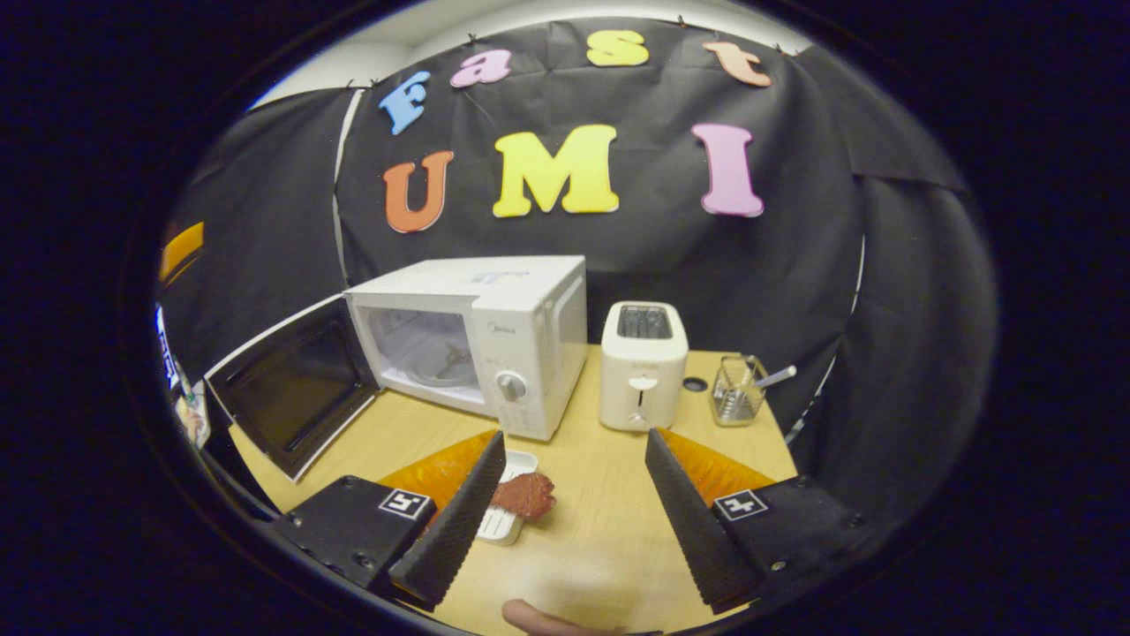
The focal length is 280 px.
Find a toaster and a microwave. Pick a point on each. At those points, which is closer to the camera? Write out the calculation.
Toaster: pixel (642, 367), depth ≈ 36.2 cm
Microwave: pixel (495, 339), depth ≈ 32.6 cm
Depths: 32.6 < 36.2
Closer: microwave
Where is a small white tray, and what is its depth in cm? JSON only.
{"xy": [504, 520], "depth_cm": 23.4}
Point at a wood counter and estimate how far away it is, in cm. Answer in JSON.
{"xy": [601, 528], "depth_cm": 24.7}
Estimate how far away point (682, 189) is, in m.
0.581
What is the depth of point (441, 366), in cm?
53.6
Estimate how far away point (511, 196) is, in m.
0.691
